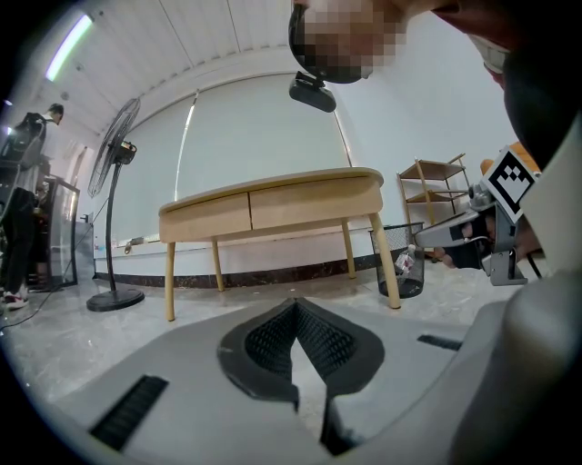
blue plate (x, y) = not in frame
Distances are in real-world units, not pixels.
measured distance the spot at (319, 281) to the spot at (342, 139) = 136 cm
the spot at (322, 239) / the light wooden coffee table at pixel (272, 204) distance = 60 cm
estimated depth of the spot at (296, 236) = 92 cm
